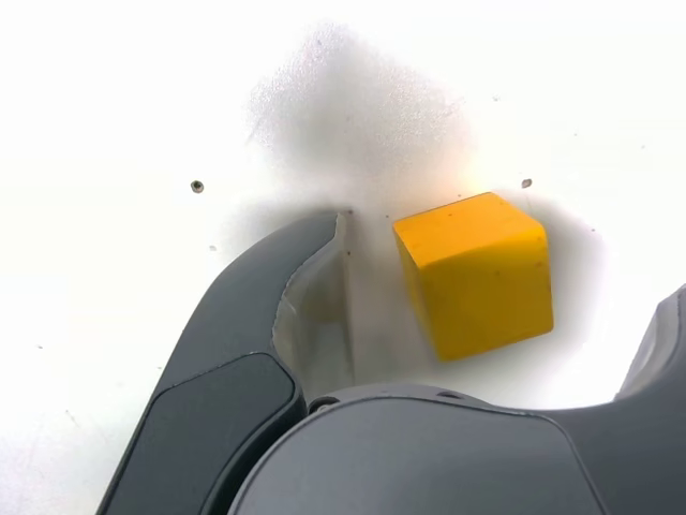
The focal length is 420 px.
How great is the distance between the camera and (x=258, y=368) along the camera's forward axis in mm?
73

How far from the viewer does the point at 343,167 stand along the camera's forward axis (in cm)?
15.0

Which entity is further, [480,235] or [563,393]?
[563,393]

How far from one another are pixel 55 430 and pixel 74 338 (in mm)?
52

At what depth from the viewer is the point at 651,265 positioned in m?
0.18

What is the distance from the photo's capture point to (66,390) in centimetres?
17.7

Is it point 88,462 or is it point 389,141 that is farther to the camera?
point 88,462

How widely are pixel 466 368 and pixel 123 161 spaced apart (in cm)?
16.7

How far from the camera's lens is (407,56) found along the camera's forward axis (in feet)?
0.45

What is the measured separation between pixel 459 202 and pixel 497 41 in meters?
0.06

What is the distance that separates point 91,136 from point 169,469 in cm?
11.9

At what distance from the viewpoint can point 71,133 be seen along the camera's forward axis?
136 mm

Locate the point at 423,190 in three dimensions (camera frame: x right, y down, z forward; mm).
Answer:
(32, -25, 157)

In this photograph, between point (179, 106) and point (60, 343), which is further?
point (60, 343)

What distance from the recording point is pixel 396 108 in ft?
0.47

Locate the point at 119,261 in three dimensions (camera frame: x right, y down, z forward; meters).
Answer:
(-0.083, 0.001, 0.156)

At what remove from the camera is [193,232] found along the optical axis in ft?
0.51

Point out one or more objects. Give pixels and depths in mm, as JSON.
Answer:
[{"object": "yellow cube", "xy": [474, 274], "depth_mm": 128}]
